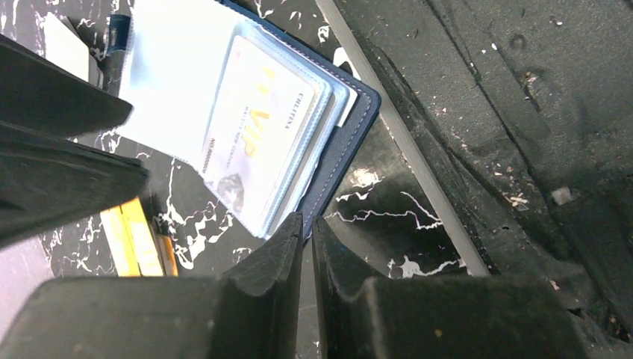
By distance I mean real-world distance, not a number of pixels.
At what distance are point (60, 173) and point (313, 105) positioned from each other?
9.2 cm

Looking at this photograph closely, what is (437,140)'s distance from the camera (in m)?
0.131

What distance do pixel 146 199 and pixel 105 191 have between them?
19.2 cm

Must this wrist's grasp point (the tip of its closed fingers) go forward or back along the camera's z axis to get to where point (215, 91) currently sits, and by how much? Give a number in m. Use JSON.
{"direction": "forward", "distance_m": 0.026}

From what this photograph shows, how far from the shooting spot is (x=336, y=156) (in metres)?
0.145

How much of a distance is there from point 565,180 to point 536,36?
1.84 inches

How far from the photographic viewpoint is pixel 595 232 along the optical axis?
0.333 feet

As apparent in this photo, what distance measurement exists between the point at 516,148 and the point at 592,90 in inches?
1.06

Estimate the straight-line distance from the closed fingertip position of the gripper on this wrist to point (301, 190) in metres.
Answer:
0.015

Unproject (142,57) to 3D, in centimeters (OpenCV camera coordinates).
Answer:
(-10.0, -7.3, 18.9)

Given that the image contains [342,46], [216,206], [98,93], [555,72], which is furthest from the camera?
[216,206]

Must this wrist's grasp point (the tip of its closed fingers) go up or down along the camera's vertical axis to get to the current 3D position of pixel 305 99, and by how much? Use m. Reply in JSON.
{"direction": "up", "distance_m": 0.053}

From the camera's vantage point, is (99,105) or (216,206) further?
(216,206)

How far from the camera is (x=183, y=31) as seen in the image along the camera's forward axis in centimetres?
17.4

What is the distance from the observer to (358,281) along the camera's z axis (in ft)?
0.245

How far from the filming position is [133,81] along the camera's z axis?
0.197m

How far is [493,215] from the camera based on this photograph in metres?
0.125

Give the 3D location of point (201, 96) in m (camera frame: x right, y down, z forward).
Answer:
(-0.062, -0.049, 0.182)

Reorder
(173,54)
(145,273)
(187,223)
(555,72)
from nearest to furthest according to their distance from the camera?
(555,72) < (173,54) < (187,223) < (145,273)

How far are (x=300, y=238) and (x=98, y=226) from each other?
0.351 metres

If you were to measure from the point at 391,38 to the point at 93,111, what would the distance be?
0.147 meters

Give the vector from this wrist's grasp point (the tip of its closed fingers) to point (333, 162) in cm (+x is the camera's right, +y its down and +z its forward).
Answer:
(1.3, -2.7, -0.4)

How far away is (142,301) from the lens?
3.2 centimetres

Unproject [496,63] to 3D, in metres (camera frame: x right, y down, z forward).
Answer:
(0.063, -0.040, 0.108)

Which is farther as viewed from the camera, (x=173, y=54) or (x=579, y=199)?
(x=173, y=54)

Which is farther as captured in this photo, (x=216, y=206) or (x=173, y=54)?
(x=216, y=206)

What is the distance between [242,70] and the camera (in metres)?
0.158
